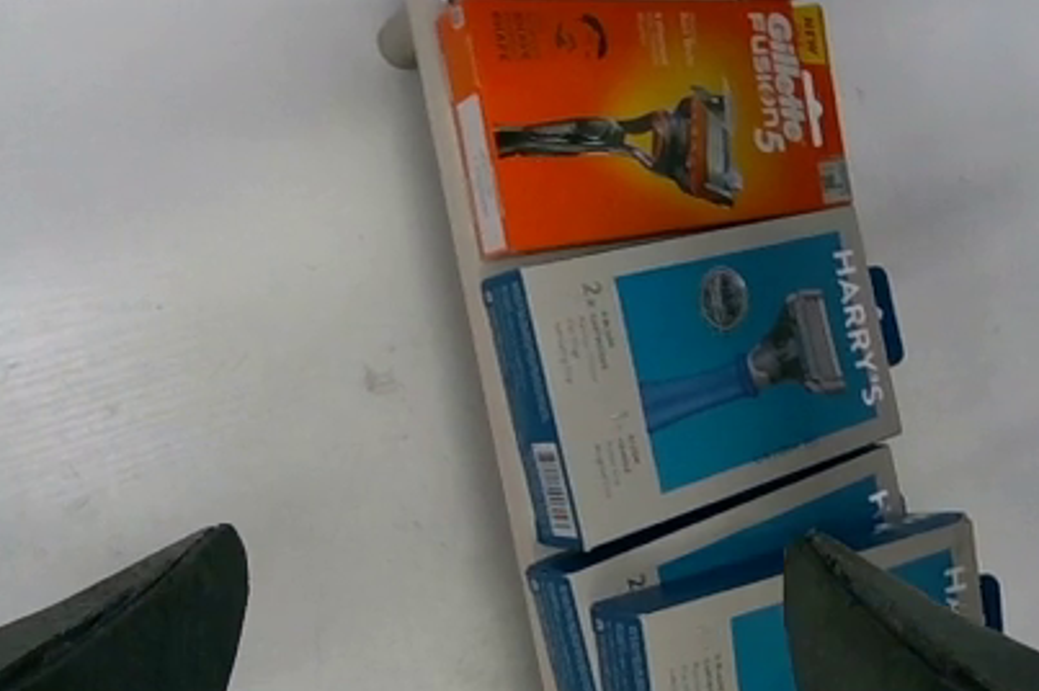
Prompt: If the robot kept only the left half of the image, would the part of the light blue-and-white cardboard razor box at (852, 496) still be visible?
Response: no

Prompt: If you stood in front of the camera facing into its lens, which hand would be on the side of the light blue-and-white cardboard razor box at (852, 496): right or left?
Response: left

